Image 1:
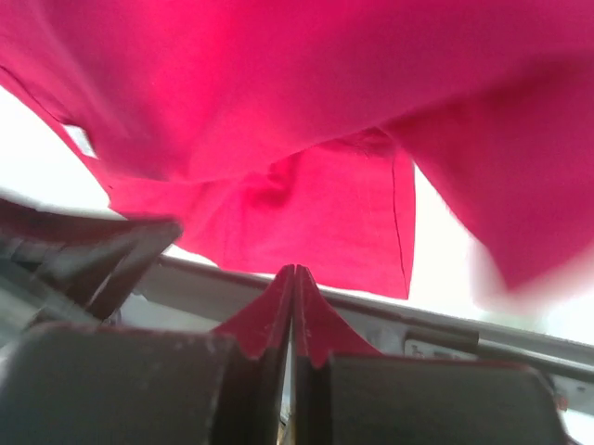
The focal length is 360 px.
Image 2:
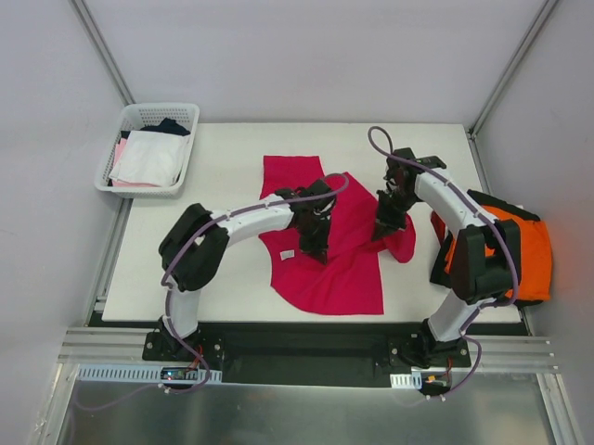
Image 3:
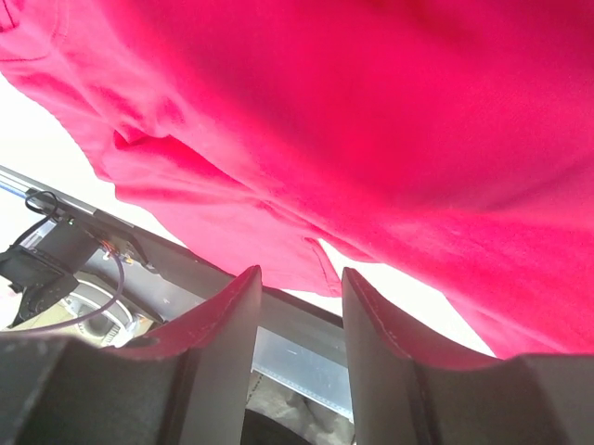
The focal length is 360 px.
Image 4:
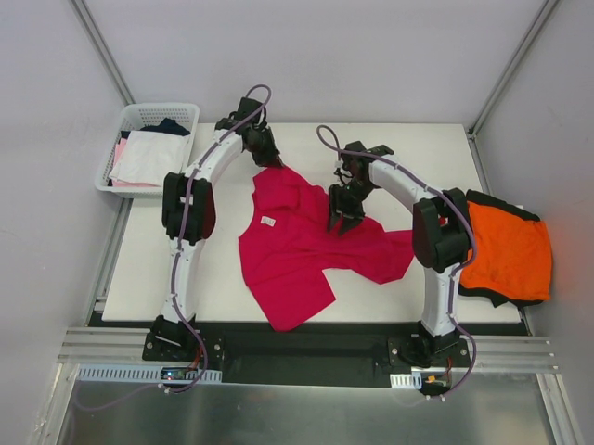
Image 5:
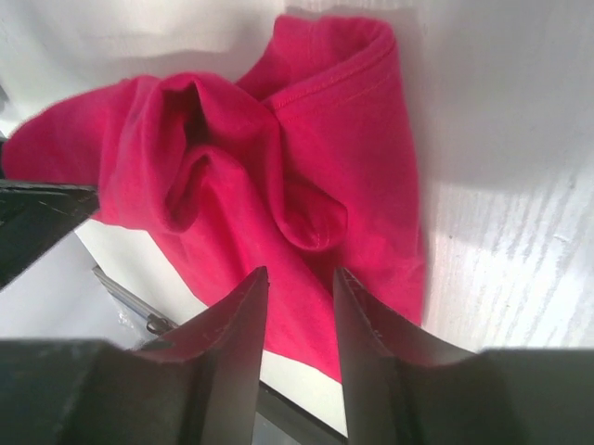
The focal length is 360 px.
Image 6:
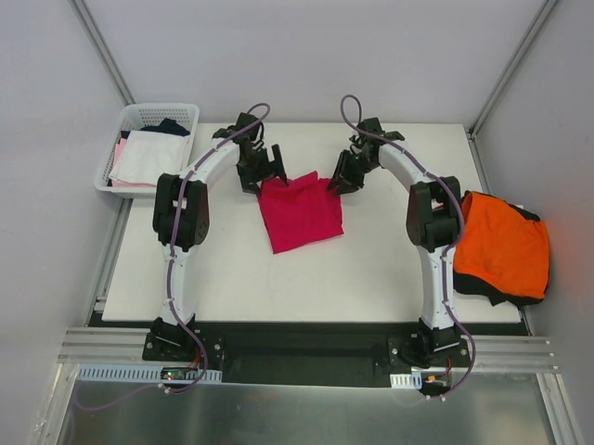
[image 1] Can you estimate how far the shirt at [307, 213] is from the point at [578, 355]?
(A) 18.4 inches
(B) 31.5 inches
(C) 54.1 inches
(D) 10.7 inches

(D) 10.7 inches

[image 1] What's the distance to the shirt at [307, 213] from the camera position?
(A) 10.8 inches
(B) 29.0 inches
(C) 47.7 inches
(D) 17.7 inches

(A) 10.8 inches

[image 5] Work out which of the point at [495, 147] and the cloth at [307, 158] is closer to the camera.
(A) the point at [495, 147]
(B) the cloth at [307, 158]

(A) the point at [495, 147]

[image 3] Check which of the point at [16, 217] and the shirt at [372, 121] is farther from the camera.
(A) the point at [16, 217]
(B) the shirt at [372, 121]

(A) the point at [16, 217]

